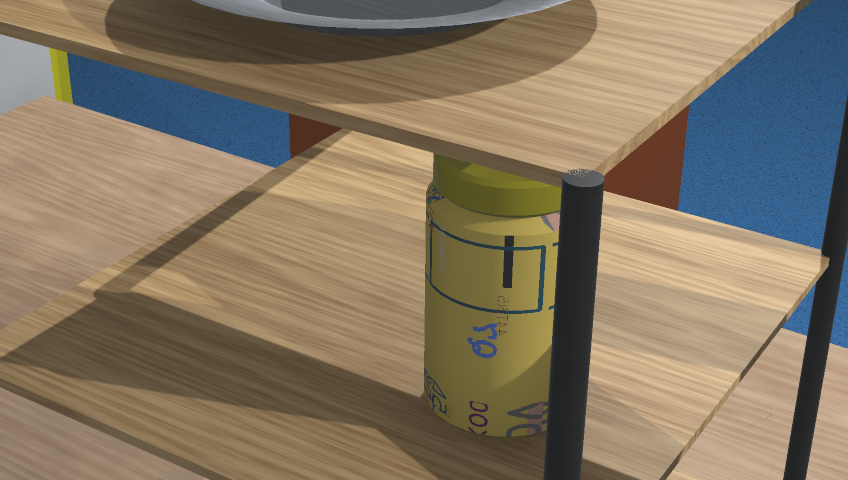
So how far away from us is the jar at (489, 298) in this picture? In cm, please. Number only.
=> 52.5
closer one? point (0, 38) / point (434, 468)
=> point (434, 468)
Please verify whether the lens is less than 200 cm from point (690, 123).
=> no
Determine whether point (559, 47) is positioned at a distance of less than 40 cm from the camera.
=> no
